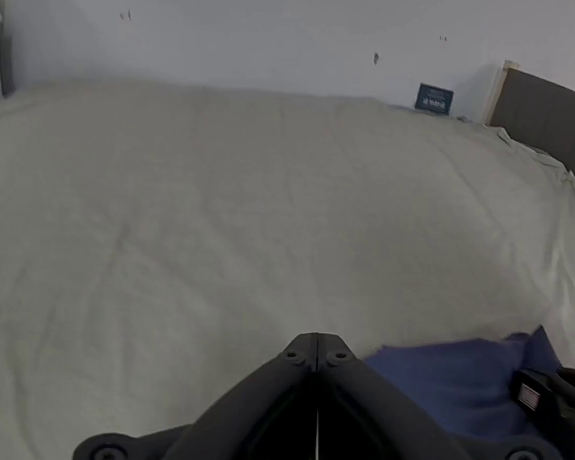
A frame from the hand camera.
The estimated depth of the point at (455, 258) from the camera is 36.0 cm.
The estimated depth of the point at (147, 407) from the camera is 18.3 cm.
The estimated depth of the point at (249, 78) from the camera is 102.1 cm.
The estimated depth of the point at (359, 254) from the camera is 34.6 cm.
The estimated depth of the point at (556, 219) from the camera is 46.8 cm.
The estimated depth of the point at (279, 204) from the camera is 40.3 cm.
